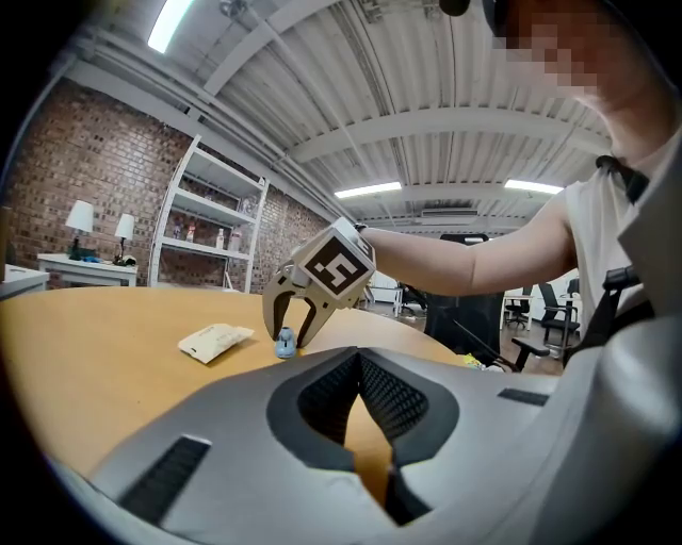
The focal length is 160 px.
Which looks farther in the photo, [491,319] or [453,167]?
[453,167]

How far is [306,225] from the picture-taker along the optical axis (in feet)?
10.51

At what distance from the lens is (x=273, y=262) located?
2.51 meters

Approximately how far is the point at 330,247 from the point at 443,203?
14.615 feet

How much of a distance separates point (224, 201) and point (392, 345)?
2.45 metres

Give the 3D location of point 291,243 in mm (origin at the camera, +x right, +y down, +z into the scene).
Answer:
(-1127, -449, 2865)

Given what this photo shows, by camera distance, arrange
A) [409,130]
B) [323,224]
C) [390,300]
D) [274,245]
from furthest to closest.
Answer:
[390,300] > [323,224] > [274,245] > [409,130]

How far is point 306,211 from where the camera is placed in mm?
3171

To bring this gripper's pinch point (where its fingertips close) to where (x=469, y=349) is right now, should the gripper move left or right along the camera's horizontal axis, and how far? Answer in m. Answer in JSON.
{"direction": "right", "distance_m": 0.648}

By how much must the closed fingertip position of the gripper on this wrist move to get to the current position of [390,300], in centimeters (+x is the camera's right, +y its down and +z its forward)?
(121.7, 102.0, 493.5)

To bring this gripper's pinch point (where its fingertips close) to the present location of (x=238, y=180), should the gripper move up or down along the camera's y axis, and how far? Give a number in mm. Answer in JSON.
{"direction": "up", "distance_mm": 1011}

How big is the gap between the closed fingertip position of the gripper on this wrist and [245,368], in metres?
0.16

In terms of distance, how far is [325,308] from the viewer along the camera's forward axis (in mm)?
217

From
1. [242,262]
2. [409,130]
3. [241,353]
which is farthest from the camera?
[242,262]

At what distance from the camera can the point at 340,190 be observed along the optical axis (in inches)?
101.48

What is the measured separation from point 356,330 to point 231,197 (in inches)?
94.59

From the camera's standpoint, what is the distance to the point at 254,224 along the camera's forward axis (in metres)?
1.61

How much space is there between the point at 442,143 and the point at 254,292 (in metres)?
3.61

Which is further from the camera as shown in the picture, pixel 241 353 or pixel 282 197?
pixel 282 197

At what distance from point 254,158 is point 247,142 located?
400 mm

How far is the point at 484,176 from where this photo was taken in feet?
7.50

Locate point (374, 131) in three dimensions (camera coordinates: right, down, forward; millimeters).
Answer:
(276, -1707, 1659)

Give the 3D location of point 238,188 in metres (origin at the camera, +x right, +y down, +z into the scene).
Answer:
(-1.390, -0.958, 1.611)

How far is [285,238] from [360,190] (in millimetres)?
1550

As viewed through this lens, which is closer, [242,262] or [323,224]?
[242,262]

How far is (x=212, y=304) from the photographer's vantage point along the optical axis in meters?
0.37

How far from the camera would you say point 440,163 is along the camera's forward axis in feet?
7.59
